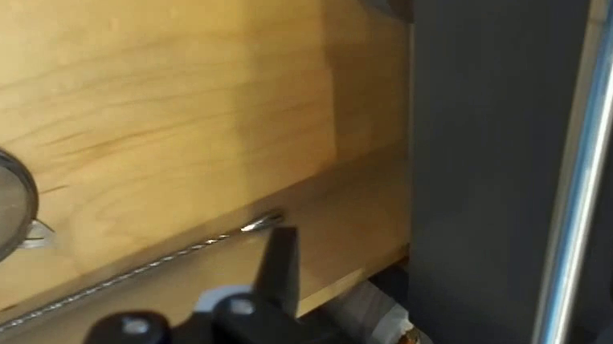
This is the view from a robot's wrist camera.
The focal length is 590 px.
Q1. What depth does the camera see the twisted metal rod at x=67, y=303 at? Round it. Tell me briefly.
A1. About 14 inches from the camera.

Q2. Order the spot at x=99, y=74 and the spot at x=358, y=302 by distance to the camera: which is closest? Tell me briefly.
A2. the spot at x=99, y=74

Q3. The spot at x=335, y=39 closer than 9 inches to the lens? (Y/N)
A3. N.

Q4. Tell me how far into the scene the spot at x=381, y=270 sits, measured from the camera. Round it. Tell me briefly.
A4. The camera is 16 inches from the spot at x=381, y=270.

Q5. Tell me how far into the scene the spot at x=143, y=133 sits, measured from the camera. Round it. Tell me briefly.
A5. Roughly 14 inches.

